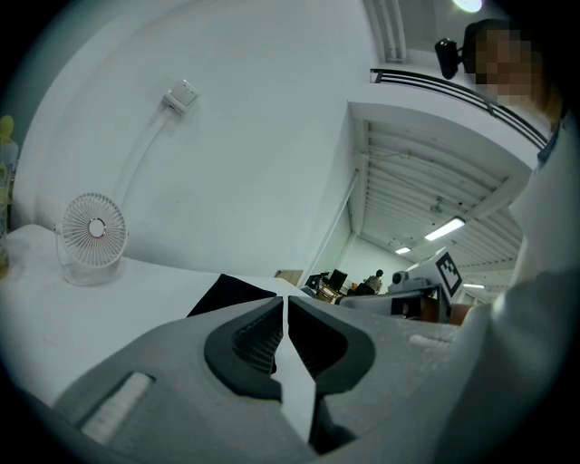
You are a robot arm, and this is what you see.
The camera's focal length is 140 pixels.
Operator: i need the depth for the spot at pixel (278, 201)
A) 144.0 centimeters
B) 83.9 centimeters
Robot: B
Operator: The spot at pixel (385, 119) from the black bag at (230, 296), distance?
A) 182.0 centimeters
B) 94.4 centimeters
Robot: A
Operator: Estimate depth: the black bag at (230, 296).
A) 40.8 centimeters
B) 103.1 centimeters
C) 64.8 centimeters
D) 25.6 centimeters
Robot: A
